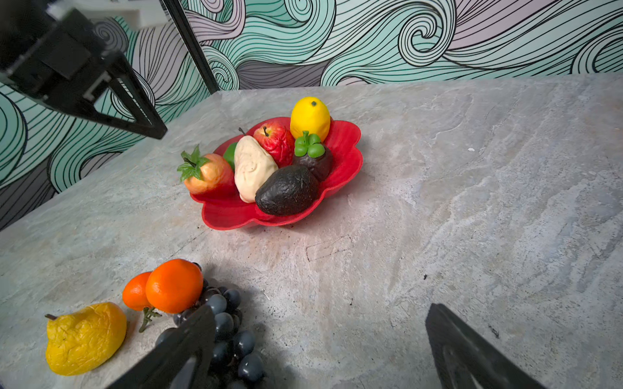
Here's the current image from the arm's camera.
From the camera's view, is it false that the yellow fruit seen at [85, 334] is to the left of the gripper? no
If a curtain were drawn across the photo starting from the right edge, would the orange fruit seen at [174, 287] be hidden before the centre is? no
